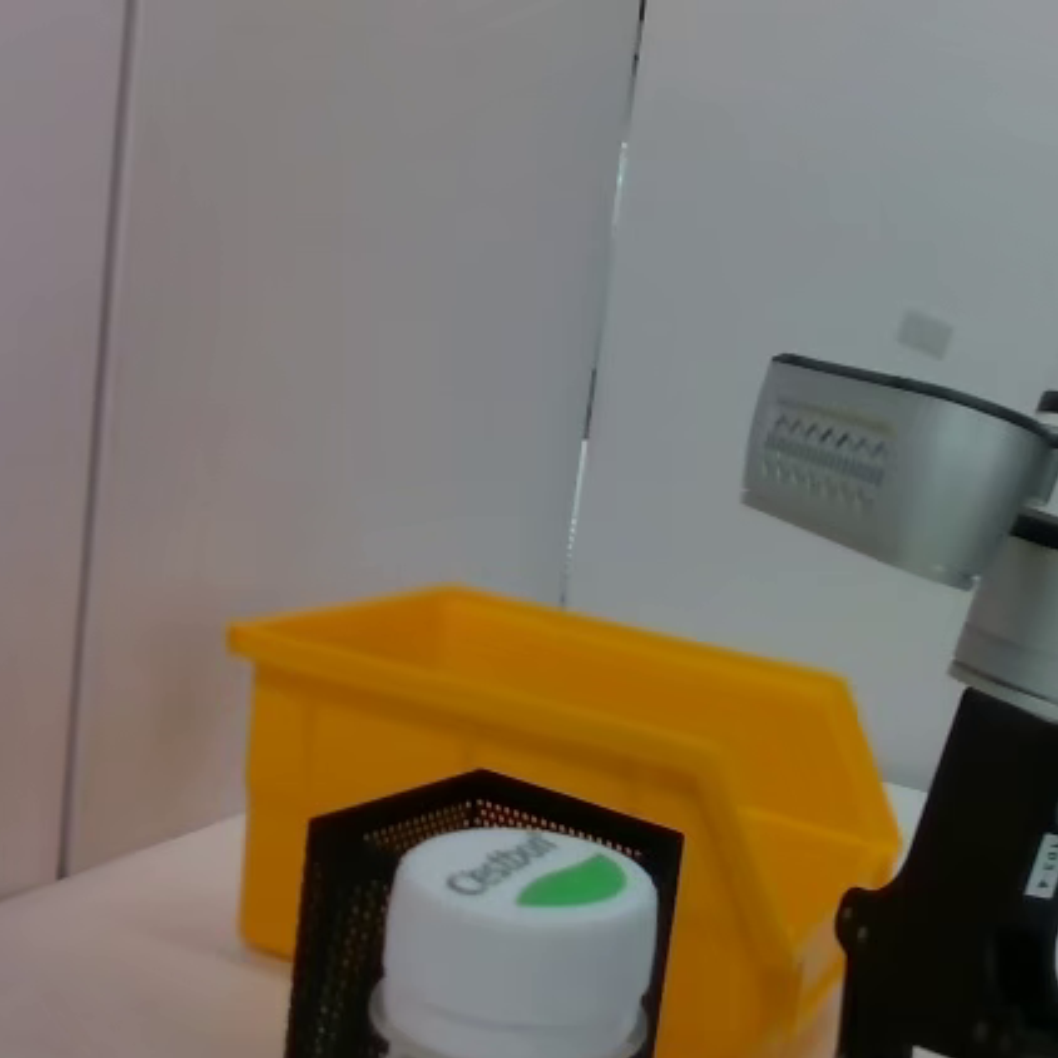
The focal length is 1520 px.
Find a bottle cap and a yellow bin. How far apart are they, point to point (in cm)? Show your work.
Bottle cap: at (517, 928), depth ≈ 16.8 cm
Yellow bin: at (389, 695), depth ≈ 50.0 cm
Difference across the image ≈ 9.5 cm
Depth difference = 50.0 − 16.8 = 33.2 cm
Distance = √(difference across the image² + depth difference²) = √(9.5² + 33.2²) = 34.5 cm
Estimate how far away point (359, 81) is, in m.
0.680
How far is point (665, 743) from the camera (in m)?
0.473
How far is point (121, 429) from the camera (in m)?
0.585
